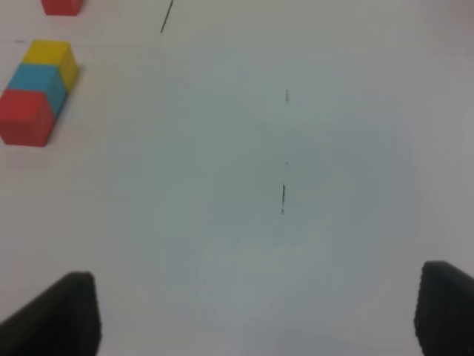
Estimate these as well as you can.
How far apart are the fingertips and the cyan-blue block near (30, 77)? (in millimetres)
About 428 mm
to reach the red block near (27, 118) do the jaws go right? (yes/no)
No
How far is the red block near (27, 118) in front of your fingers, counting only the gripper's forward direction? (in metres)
About 0.329 m
